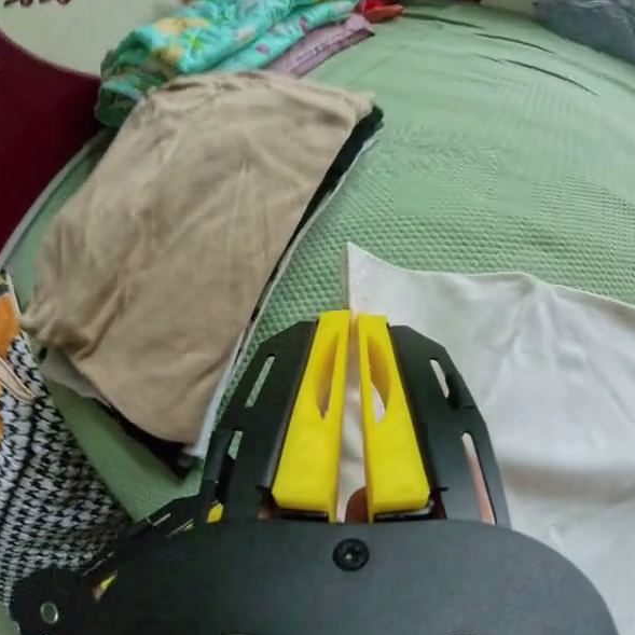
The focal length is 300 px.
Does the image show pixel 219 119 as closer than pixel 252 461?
No

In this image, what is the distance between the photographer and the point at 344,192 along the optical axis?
0.871 feet

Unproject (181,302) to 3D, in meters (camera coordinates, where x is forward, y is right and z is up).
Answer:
(0.192, -0.091, 0.010)

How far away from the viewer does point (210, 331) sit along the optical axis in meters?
0.186

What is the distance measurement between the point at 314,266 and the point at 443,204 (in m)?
0.122

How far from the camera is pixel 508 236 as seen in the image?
20.2 centimetres

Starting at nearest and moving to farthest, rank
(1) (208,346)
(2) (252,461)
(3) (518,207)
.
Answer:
(2) (252,461) → (1) (208,346) → (3) (518,207)

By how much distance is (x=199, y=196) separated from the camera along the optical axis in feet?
0.670

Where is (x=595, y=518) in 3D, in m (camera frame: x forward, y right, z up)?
(0.104, 0.164, -0.124)

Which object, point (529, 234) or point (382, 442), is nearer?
point (382, 442)

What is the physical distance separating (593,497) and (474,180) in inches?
10.65

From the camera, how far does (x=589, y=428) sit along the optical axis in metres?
0.127

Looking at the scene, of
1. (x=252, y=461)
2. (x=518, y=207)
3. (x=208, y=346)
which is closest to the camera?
(x=252, y=461)

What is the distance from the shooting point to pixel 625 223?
0.575 ft

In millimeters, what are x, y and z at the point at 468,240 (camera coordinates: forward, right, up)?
(209, 116, 61)

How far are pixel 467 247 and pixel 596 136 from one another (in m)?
0.299

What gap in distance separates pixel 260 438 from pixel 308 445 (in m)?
0.013

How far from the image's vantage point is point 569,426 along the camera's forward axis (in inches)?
5.25

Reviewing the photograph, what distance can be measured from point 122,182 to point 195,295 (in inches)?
5.33

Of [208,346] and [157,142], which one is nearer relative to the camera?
[208,346]

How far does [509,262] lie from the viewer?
194 mm

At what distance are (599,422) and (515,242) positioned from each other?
148 mm

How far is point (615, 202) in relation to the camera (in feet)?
0.612
